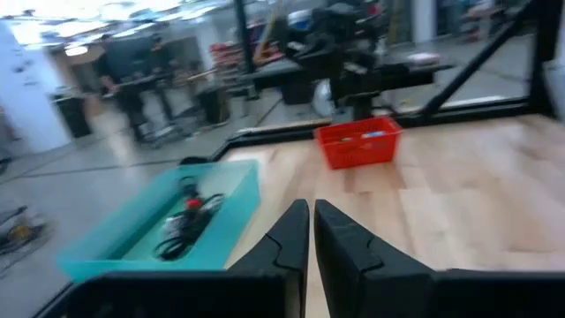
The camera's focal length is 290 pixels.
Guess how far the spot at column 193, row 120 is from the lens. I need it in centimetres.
387 centimetres
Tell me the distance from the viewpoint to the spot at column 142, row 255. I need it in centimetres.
46 centimetres
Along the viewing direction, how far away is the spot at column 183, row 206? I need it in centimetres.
58 centimetres
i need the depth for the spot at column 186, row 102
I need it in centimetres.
385 centimetres
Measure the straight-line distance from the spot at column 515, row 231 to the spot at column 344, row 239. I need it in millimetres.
430 millimetres
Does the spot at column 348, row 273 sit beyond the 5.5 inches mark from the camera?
Nope
